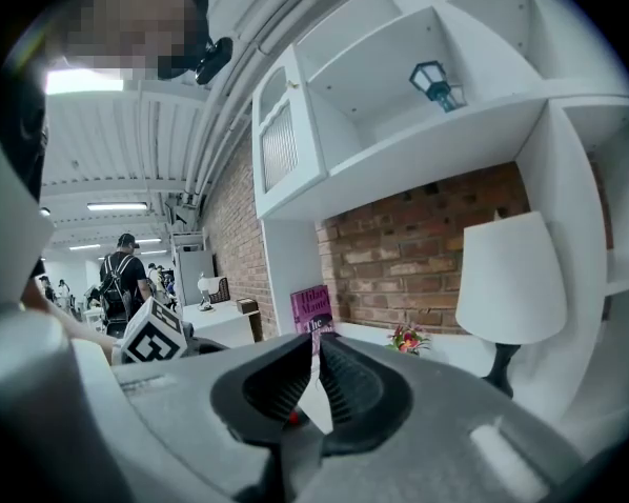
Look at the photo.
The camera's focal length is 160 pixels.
Query: how much farther is the spot at column 224, row 318 compared to the spot at column 298, row 174
Result: 0.82 m.
Query: What is the direct line distance between the spot at column 236, row 314 and the spot at column 187, row 164?
Result: approx 2.53 m
Query: If you measured from the camera, how much farther would the spot at column 186, row 206 be than the spot at column 312, row 233?
Result: About 1.98 m further away.
Query: Please compare the spot at column 236, row 314 and the spot at column 187, row 164 and say which is nearer to the camera.
Result: It's the spot at column 236, row 314.
Query: How far away does the spot at column 209, row 202 sit from the point where this was shot?
Result: The camera is 2.51 m from the spot at column 209, row 202.
